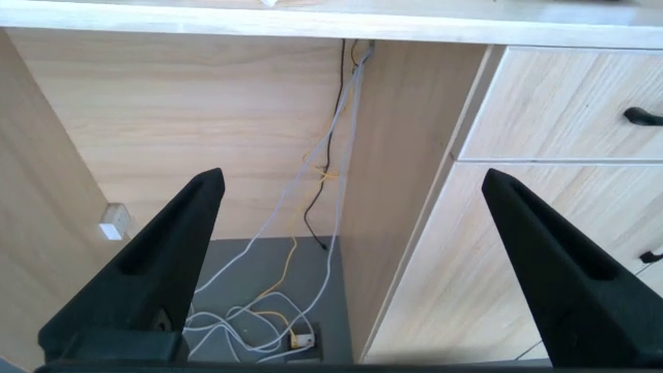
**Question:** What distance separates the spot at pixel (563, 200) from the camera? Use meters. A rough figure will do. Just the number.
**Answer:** 0.43

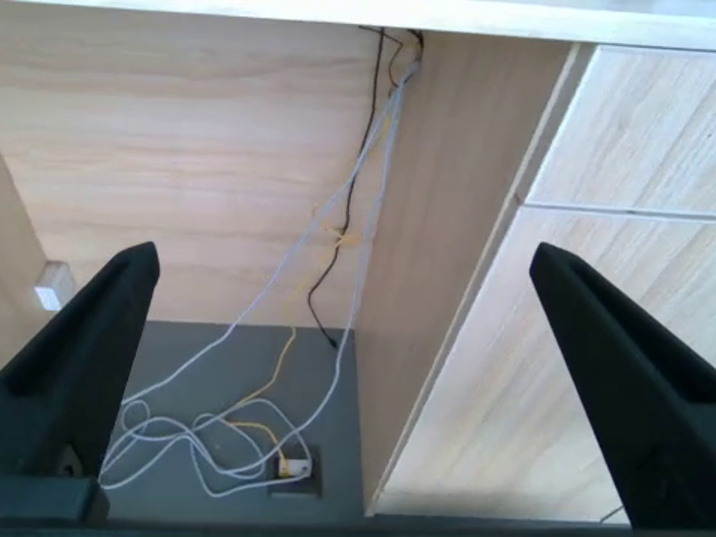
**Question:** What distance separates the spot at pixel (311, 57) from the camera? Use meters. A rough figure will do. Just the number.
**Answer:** 0.81

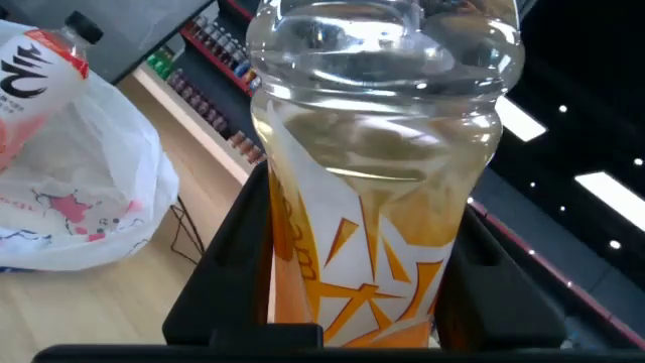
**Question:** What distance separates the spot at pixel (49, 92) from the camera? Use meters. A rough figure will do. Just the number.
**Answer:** 0.33

